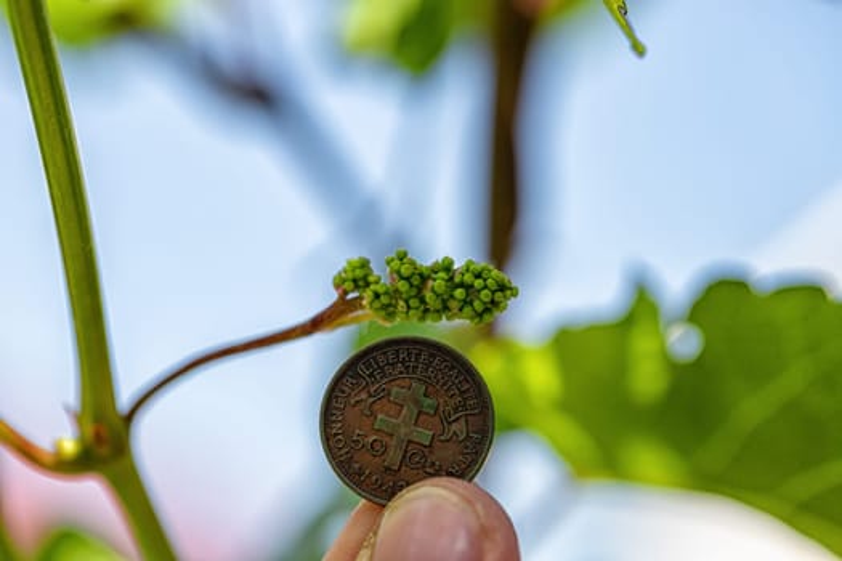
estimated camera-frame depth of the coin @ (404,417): 20.1 centimetres.
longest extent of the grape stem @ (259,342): 2.8 centimetres.
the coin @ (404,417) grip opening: 2.1 centimetres.
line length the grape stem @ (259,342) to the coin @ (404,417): 2.4 centimetres.
